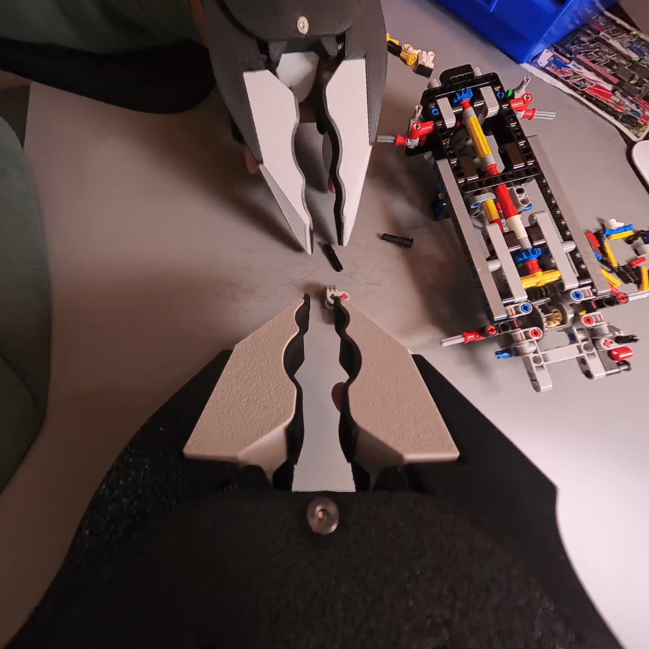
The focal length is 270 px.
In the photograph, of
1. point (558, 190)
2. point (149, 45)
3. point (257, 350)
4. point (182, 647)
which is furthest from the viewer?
point (149, 45)

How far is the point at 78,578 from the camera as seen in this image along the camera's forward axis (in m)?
0.045

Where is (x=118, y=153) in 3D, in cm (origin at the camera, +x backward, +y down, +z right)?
(-21.7, -13.6, -16.4)

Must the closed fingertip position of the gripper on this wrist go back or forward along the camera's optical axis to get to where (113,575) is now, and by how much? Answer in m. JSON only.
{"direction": "back", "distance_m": 0.110}

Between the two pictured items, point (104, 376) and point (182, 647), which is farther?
point (104, 376)

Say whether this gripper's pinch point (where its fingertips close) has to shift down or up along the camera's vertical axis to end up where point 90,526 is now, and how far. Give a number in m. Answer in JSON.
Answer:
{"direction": "down", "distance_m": 0.052}

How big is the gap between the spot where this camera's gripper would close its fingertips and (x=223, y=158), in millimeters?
167

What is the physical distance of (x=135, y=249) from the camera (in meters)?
0.195

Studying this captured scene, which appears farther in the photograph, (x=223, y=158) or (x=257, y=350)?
(x=223, y=158)

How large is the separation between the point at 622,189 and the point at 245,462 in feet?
1.329

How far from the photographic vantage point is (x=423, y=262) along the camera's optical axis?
0.715 feet

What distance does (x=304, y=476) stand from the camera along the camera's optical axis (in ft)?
0.537

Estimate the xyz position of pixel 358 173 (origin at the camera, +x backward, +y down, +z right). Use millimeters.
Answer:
(-175, -97, 22)

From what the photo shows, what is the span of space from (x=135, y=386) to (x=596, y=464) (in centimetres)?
30.7

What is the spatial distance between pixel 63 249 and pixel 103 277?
3.6 cm

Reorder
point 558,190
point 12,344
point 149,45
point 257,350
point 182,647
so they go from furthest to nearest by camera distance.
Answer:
point 149,45 > point 558,190 > point 12,344 > point 257,350 > point 182,647

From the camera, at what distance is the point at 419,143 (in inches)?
8.22

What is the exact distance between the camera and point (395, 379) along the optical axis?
0.083 meters

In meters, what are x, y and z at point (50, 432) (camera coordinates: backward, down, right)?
(-0.156, 0.062, -0.157)

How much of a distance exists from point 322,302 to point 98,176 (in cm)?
19.8

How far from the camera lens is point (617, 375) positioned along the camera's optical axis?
20.6 centimetres

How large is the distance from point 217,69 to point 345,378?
7.22 inches

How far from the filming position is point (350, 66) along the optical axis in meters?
0.149

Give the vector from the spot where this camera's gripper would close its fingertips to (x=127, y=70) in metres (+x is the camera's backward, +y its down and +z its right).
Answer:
(-0.067, -0.191, -0.159)

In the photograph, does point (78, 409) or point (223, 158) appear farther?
point (223, 158)

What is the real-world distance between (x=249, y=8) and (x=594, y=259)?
0.233m

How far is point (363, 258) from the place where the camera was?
8.38 inches
